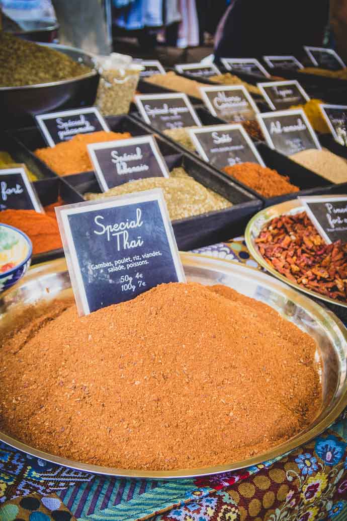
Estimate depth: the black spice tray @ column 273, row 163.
It's about 125.0 cm away.
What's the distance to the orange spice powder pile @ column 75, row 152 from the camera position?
Somewhere near 118.1 cm.
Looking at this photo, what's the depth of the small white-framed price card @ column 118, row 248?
About 79.3 cm.
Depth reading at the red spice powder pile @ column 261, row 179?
The depth is 114.7 cm.
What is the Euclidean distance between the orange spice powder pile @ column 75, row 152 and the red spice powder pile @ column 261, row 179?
Somewhere around 33.8 cm.
